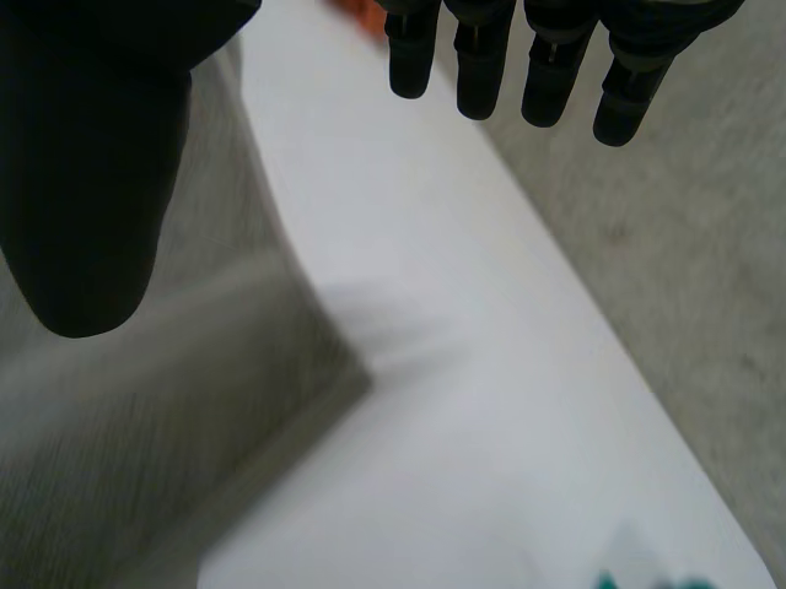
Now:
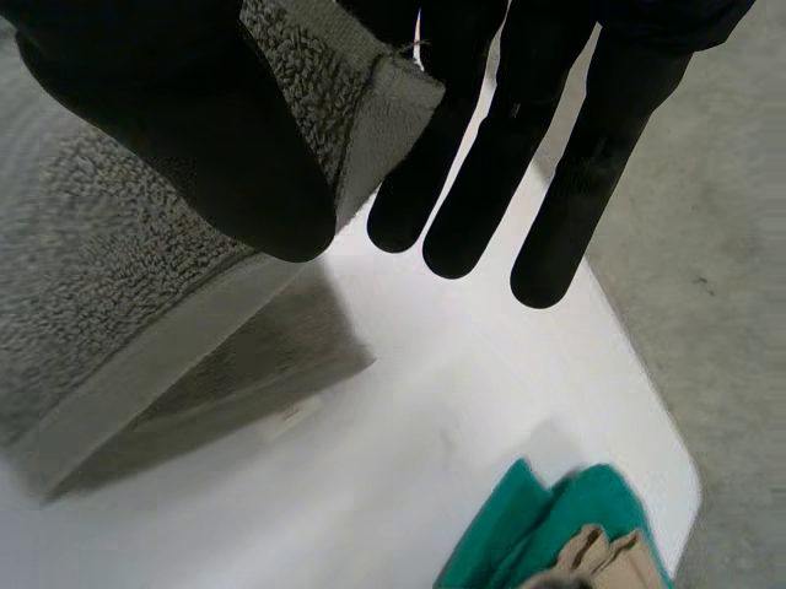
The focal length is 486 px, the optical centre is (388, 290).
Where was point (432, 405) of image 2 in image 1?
[507, 518]
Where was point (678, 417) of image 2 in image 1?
[743, 516]
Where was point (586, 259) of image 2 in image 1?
[621, 344]
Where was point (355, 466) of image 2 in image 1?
out of view
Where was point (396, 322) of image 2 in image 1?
[460, 422]
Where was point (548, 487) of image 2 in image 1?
out of view
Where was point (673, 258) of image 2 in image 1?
[716, 341]
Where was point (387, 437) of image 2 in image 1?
[467, 561]
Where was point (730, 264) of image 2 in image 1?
[779, 346]
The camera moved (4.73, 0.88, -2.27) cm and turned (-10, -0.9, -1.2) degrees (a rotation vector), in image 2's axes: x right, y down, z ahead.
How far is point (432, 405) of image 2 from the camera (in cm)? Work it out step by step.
In image 1: (507, 518)
Lens distortion: small
With the camera's turn undone = (507, 518) rotated by (10, 0.9, 1.2) degrees = (504, 424)
Parallax in x = 504 − 432 = 72 px
Pixels from centre = 504 − 388 = 116 px
Depth = (focal length × move right − pixels from centre × move ahead) / parallax = (486 × 4.73 − 116 × (-2.27)) / 72 = (2298.78 − (-263.32)) / 72 = 2562.1 / 72 = 35.6 cm
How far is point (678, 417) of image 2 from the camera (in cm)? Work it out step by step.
In image 1: (743, 516)
Lens distortion: small
With the camera's turn undone = (743, 516) rotated by (10, 0.9, 1.2) degrees = (728, 428)
Parallax in x = 728 − 678 = 50 px
Pixels from centre = 728 − 388 = 340 px
Depth = (focal length × move right − pixels from centre × move ahead) / parallax = (486 × 4.73 − 340 × (-2.27)) / 50 = (2298.78 − (-771.8)) / 50 = 3070.58 / 50 = 61.4 cm
